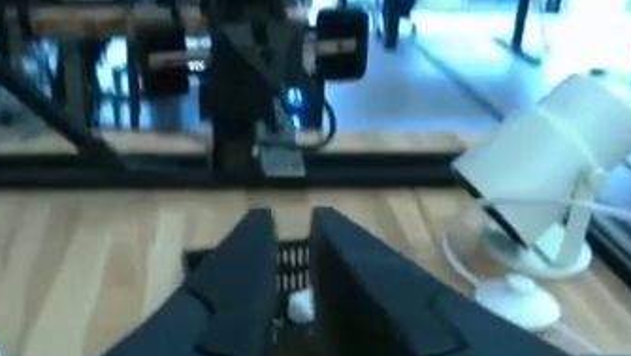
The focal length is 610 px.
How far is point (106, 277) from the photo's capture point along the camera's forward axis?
56.7cm

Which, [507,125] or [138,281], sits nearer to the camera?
[138,281]

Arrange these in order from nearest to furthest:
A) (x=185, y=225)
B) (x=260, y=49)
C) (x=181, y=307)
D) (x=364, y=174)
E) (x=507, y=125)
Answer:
1. (x=181, y=307)
2. (x=260, y=49)
3. (x=507, y=125)
4. (x=185, y=225)
5. (x=364, y=174)

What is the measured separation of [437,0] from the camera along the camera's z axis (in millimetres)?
4384

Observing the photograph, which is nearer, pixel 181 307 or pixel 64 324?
pixel 181 307

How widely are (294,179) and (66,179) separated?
27.4 cm

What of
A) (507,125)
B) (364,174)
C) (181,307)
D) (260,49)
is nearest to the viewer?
(181,307)

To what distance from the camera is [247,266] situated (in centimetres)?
8.1

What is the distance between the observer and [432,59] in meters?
4.153

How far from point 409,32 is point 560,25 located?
1.071 meters

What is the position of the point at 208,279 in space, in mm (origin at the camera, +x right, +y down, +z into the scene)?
(-13, 13, 76)

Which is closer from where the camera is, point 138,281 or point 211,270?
point 211,270

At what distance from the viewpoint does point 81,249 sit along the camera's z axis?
0.605 meters

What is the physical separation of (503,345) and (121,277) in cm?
54.8

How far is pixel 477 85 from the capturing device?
3.694 metres

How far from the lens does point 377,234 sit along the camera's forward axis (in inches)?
26.35

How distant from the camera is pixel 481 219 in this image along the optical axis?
70.4cm

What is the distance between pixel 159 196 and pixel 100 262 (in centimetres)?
14.2

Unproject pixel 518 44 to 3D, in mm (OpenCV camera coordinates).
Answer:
(1410, -943, 4423)

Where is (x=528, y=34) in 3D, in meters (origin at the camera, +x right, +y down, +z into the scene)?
(1.489, -1.018, 4.464)

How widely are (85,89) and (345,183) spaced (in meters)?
1.201

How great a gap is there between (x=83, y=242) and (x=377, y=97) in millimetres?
2913

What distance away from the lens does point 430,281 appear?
0.261 feet
